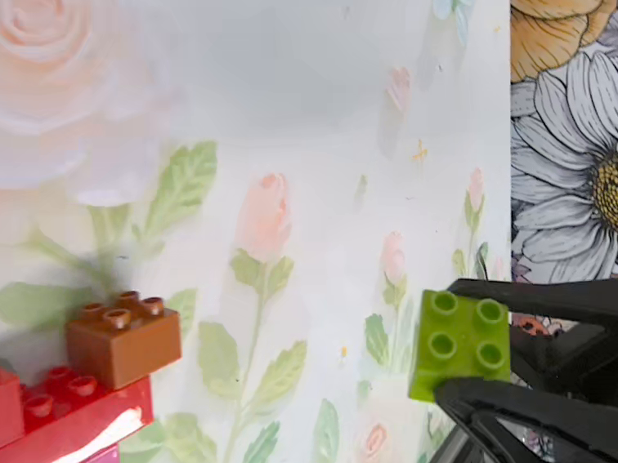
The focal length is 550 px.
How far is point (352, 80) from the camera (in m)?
0.387
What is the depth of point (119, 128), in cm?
23.8
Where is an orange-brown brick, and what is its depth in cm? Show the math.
Position in the image: (126, 336)
Opposite edges: (111, 303), (136, 380)
Span in the image = sqrt((136 - 111)^2 + (380 - 303)^2) = 81 px
Physical span ≈ 3.0 cm
Distance = focal length * physical span / span in the image = 550 * 3.0 / 81 = 20.4 cm
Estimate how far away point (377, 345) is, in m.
0.437
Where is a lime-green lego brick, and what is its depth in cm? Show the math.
Position in the image: (463, 326)
Opposite edges: (416, 344), (508, 356)
Span in the image = sqrt((508 - 416)^2 + (356 - 344)^2) = 93 px
Physical span ≈ 3.2 cm
Distance = focal length * physical span / span in the image = 550 * 3.2 / 93 = 18.9 cm
